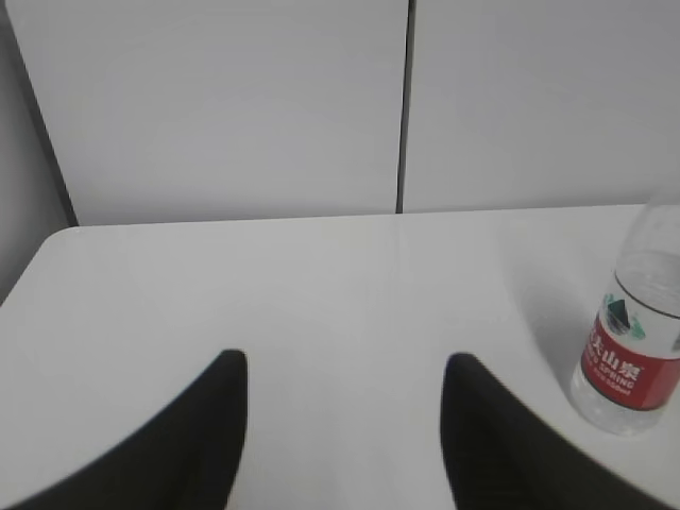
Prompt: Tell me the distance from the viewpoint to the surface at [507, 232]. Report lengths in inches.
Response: 22.8 inches

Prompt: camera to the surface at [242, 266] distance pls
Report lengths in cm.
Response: 53.5 centimeters

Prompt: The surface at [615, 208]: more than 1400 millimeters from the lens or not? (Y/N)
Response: N

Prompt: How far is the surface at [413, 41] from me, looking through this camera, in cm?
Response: 50.3 centimeters

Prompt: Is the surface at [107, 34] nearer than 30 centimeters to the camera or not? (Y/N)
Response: N

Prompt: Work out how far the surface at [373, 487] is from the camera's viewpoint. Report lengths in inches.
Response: 13.4 inches

